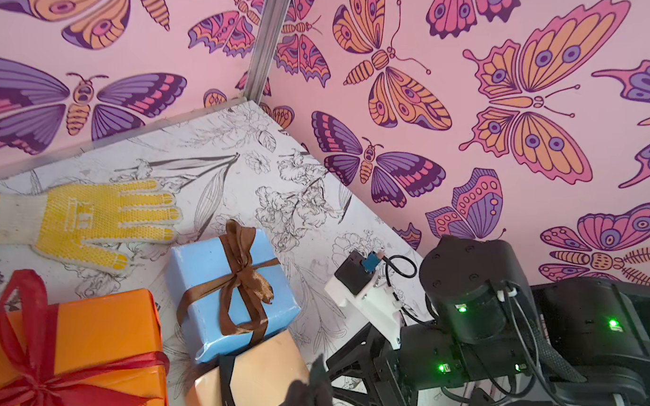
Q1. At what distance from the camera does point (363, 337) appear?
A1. Close to 36.4 centimeters.

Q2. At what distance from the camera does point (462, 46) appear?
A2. Close to 55.6 centimeters.

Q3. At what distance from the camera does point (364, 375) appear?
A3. Close to 30.5 centimeters.

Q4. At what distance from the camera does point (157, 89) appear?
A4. Close to 59.7 centimeters.

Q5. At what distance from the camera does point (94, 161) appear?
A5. Close to 50.3 centimeters.

